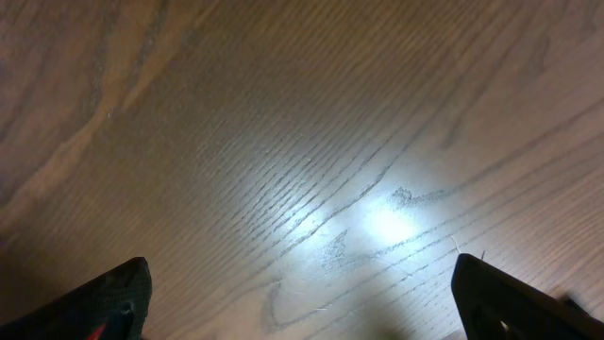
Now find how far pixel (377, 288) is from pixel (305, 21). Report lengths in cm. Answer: around 22.6 cm
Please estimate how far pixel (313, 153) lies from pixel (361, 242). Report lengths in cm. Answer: around 8.9 cm
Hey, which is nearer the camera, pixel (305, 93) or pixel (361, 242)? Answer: pixel (305, 93)
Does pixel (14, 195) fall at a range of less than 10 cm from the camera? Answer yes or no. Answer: no
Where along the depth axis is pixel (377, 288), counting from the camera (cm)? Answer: around 27.4 cm
